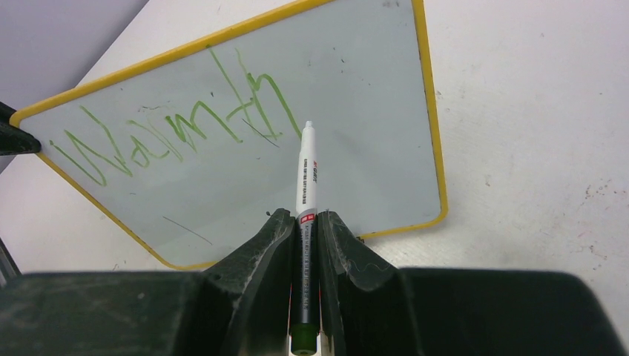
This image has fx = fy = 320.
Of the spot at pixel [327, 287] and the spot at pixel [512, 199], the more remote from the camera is the spot at pixel [512, 199].
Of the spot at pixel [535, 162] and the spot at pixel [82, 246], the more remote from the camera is the spot at pixel [82, 246].
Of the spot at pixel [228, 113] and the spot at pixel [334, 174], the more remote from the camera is the spot at pixel [334, 174].
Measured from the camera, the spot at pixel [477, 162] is 31.9 cm away.
